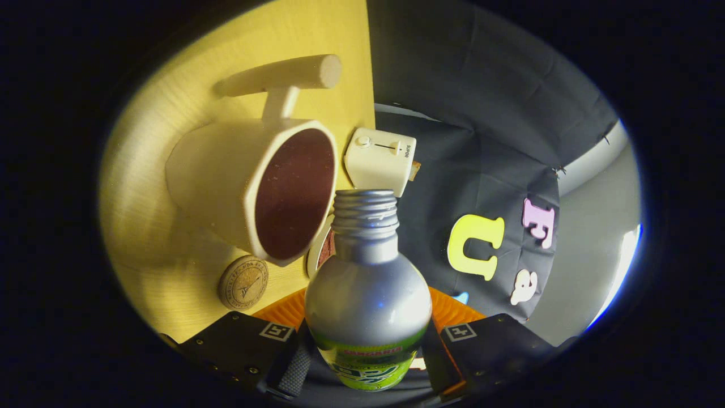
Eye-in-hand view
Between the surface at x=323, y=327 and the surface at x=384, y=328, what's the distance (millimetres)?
30 mm
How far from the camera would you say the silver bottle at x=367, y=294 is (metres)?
0.070 m
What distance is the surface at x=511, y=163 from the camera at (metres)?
0.801 m
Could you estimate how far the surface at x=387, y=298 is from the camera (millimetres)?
70 mm
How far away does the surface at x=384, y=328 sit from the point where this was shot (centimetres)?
6.5 cm
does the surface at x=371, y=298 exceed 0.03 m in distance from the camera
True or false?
true
